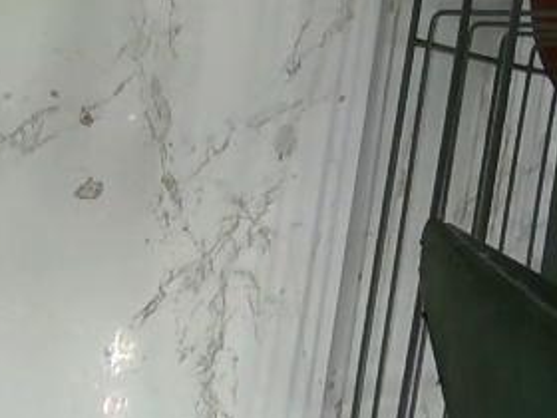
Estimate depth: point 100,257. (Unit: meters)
about 0.272 metres
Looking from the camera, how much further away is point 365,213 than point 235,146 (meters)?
about 0.062 metres
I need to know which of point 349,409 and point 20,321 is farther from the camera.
point 349,409
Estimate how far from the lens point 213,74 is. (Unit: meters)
about 0.291 metres
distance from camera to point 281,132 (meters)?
about 0.321 metres
